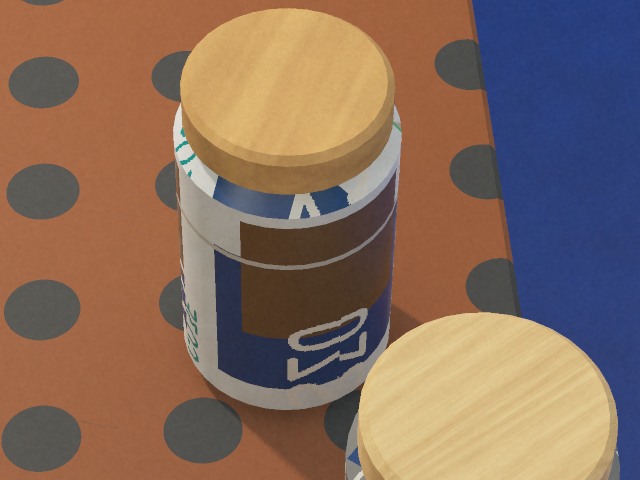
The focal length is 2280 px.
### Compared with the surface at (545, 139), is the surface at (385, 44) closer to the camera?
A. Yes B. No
A. Yes

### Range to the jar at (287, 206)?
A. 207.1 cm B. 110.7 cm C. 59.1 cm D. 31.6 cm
C. 59.1 cm

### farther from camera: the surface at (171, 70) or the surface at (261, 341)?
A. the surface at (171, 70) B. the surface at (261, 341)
A. the surface at (171, 70)

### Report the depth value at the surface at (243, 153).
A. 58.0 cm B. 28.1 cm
A. 58.0 cm

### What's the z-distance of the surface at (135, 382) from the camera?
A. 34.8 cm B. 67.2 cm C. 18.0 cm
B. 67.2 cm

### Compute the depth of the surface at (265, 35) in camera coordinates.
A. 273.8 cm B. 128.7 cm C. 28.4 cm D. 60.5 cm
D. 60.5 cm

